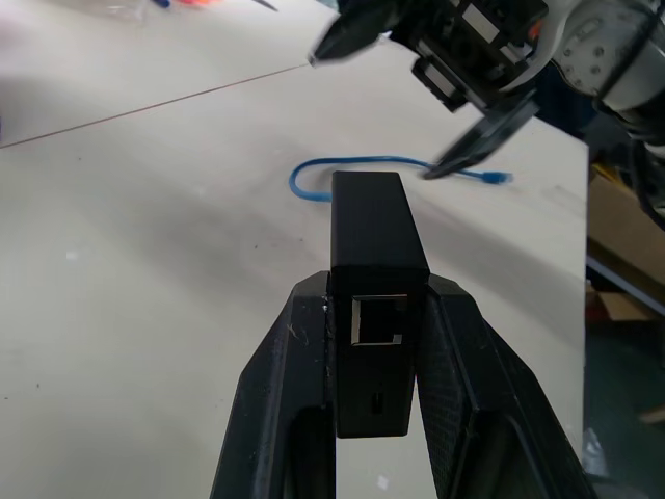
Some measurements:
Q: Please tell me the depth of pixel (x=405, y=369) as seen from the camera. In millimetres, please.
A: approx. 90 millimeters
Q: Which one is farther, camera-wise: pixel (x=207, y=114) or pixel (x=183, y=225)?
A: pixel (x=207, y=114)
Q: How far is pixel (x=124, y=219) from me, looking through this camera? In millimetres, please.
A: approx. 243 millimeters
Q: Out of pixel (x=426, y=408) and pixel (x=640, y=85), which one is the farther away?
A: pixel (x=640, y=85)
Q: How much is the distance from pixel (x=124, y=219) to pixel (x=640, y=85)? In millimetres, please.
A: approx. 313 millimeters
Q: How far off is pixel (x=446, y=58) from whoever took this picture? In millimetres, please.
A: approx. 215 millimeters
